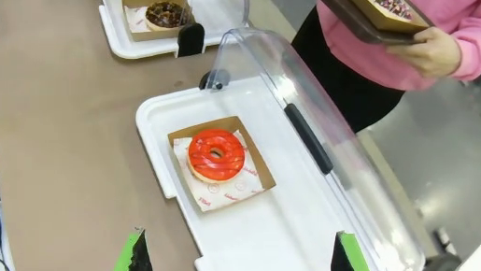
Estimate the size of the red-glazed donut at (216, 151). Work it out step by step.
Physical span ≈ 8.8 cm
Opposite edges: (188, 156), (244, 156)
Span in pixels = 244 - 188 = 56 px
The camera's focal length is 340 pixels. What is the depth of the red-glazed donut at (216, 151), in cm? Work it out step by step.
Depth = focal length · physical span / span in pixels = 340 · 8.8 / 56 = 53.4 cm
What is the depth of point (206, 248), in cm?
46.2
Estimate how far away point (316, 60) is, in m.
0.893
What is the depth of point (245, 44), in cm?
45.3
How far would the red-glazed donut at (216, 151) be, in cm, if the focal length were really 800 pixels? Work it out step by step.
Depth = focal length · physical span / span in pixels = 800 · 8.8 / 56 = 125.7 cm
